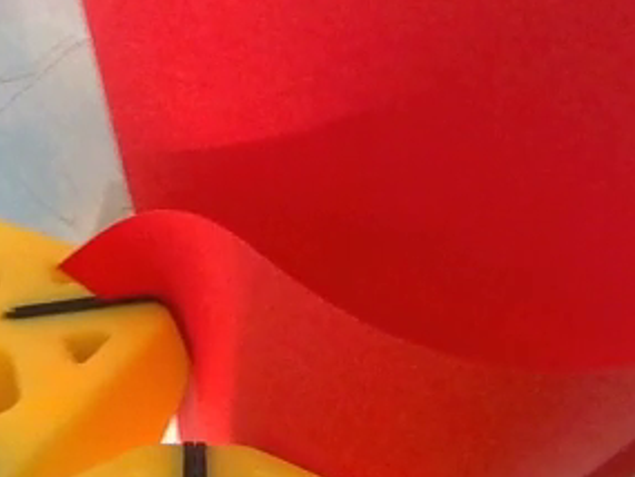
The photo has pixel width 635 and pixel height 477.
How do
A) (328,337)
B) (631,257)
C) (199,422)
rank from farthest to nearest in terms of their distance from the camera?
1. (199,422)
2. (328,337)
3. (631,257)

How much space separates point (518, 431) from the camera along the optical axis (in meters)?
0.09

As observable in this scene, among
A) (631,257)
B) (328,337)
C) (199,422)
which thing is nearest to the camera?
(631,257)

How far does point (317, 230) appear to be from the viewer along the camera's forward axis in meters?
0.10

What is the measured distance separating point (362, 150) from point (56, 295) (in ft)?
0.16

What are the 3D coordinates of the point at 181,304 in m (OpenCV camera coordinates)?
(-0.018, 0.008, 0.113)

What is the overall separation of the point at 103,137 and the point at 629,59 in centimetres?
7.7

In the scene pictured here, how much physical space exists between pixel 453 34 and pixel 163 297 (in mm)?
54

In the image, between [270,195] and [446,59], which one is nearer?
[446,59]

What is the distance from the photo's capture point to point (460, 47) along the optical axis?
0.08m

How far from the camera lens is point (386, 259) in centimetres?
9.4

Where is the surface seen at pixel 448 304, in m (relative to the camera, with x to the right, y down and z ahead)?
(0.013, 0.006, 0.090)

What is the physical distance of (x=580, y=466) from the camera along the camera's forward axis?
0.09 metres

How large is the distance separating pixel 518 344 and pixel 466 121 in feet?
0.07

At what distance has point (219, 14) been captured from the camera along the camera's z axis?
0.10 m

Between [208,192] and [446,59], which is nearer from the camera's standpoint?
[446,59]

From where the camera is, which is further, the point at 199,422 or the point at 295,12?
the point at 199,422

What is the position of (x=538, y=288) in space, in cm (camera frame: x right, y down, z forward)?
(1.9, 0.4, 8.3)

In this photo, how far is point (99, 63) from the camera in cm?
11.8

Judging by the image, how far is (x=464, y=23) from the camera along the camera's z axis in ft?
0.26

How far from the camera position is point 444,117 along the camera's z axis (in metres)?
0.08

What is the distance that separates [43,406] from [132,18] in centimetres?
4.9

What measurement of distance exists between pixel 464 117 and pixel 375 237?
0.02 metres
